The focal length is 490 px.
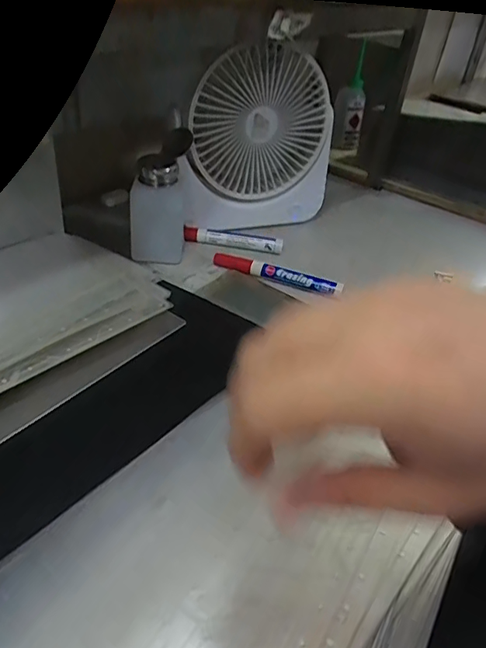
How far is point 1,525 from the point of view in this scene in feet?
1.916

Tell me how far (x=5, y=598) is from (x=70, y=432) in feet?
1.396

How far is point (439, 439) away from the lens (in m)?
0.141

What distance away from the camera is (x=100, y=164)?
2.199ft

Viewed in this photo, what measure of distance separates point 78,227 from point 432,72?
3.822ft

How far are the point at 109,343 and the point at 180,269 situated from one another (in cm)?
15.4

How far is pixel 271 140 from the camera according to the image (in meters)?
0.561

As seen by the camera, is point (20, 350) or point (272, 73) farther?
point (272, 73)

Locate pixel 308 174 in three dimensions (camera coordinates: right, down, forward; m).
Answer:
(0.079, -0.181, 0.600)

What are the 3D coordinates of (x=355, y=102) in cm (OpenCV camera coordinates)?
(19.9, -39.3, 88.0)

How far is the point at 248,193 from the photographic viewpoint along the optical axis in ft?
1.958

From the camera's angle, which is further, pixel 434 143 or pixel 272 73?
pixel 434 143

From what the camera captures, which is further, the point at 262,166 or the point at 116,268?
the point at 262,166

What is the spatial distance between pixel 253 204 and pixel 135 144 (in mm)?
201

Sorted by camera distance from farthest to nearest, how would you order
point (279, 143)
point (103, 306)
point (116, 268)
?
1. point (279, 143)
2. point (116, 268)
3. point (103, 306)

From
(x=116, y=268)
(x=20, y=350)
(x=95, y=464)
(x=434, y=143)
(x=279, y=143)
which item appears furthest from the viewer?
(x=434, y=143)

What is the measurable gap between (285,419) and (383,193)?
27.04 inches

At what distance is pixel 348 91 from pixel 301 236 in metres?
0.374

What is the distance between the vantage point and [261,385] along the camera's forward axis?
0.518ft

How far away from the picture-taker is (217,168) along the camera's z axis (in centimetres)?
58.6

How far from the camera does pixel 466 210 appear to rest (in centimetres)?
74.5

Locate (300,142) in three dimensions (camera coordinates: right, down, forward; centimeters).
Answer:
(6.8, -21.5, 58.7)

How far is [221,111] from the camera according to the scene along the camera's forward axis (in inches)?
21.25
